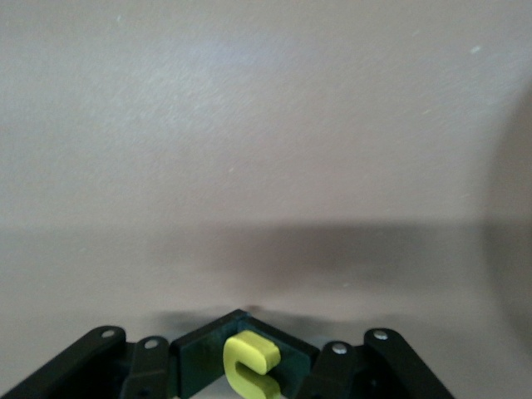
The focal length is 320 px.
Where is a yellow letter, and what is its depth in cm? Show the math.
Pixel: (246, 349)
Opposite edges: (224, 364), (277, 364)
Size in the image = 277 - 224 = 53 px
Real size ≈ 1.7 cm
Distance = focal length * real size / size in the image = 320 * 1.7 / 53 = 10.3 cm
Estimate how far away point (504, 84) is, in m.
0.140
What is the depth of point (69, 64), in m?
0.150
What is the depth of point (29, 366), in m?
0.165
